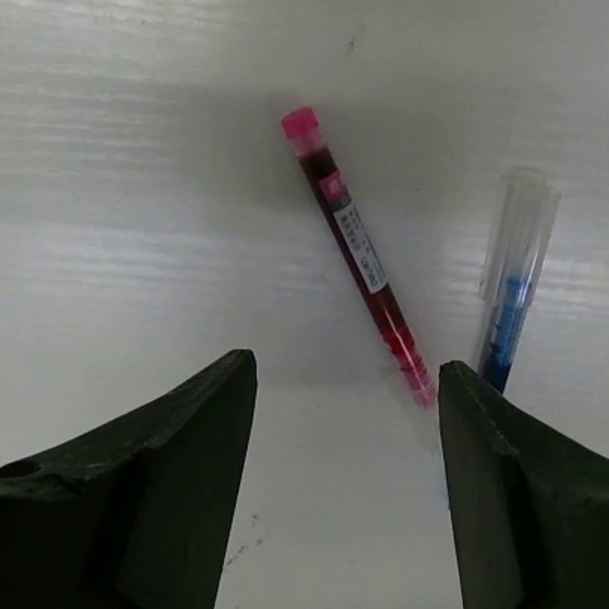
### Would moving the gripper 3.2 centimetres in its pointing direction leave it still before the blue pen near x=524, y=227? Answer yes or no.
yes

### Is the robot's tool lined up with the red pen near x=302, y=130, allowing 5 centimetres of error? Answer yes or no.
yes

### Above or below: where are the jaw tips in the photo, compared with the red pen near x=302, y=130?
below

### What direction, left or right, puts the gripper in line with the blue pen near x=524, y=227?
right

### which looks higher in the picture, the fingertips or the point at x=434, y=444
the fingertips

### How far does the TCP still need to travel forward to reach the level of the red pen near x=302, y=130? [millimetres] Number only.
58

